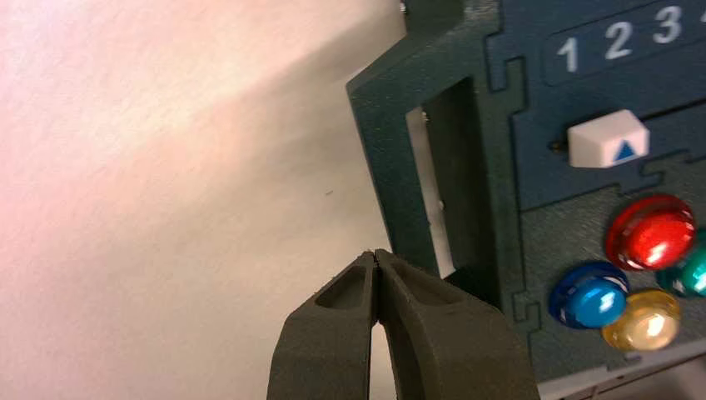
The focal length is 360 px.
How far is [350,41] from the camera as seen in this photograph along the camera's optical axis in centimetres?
18.2

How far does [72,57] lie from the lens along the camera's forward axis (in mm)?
172

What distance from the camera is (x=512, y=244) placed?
5.57 inches

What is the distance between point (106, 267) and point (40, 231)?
0.040 metres

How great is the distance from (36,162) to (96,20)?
0.279ft

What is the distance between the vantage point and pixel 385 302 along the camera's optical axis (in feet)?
0.400

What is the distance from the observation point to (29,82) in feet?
0.574

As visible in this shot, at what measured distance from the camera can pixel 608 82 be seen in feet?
0.378

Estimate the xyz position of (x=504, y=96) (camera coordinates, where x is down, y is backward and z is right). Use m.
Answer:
(-0.034, -0.116, 0.049)

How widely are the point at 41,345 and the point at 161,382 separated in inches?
3.31

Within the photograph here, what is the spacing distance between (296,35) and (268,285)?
6.16 inches

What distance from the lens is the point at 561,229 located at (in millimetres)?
139

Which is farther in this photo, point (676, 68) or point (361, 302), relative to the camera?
point (676, 68)

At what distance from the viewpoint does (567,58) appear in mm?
111

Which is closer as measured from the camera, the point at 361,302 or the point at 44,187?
the point at 361,302

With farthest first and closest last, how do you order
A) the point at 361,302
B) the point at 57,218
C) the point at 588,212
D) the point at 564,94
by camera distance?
1. the point at 57,218
2. the point at 588,212
3. the point at 564,94
4. the point at 361,302

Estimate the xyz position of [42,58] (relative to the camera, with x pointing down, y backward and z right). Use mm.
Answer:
(-68, -171, -148)
